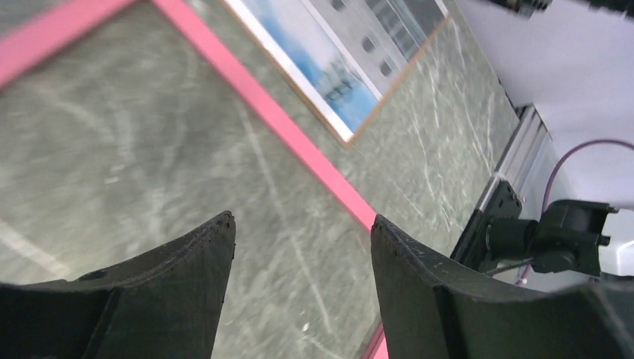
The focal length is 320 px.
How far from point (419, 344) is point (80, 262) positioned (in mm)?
257

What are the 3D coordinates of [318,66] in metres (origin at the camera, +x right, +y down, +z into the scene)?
(0.003, -0.128, 0.357)

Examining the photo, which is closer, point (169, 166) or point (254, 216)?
point (169, 166)

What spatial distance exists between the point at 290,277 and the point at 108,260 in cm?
16.0

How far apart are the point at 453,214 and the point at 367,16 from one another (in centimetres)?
29.6

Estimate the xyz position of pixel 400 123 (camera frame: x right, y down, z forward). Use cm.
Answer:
(11.1, -7.7, 42.4)

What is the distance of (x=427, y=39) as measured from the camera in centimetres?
46.0

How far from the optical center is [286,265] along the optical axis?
0.325 m

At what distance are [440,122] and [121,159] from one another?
0.402 meters

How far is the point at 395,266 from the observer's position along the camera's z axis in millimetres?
102

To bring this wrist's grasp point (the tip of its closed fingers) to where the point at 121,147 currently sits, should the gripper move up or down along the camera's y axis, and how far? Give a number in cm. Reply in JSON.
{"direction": "up", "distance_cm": 4.5}

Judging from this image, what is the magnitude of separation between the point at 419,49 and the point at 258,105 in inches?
10.40

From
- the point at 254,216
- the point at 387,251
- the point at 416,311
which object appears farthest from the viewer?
the point at 254,216

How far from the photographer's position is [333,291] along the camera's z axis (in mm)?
352

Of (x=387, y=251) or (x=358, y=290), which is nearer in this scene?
(x=387, y=251)

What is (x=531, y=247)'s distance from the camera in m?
0.424

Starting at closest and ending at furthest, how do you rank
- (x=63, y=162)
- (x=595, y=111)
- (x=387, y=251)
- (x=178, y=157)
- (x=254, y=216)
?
(x=387, y=251) < (x=63, y=162) < (x=178, y=157) < (x=254, y=216) < (x=595, y=111)

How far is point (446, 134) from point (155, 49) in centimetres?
38.7

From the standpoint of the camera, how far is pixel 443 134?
0.469 m

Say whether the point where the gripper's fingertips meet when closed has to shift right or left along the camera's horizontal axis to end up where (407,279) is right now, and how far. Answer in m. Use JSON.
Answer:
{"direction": "right", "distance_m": 0.031}

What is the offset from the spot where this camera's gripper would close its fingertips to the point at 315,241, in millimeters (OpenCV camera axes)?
(6, 47, 195)

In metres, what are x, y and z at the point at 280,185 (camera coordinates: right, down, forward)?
(-0.036, 0.004, 0.328)

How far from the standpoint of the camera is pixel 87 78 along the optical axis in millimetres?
248

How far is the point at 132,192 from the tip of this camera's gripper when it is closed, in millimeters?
179

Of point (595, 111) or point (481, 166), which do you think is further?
point (595, 111)

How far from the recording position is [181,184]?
27.9 cm

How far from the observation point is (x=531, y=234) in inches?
17.36
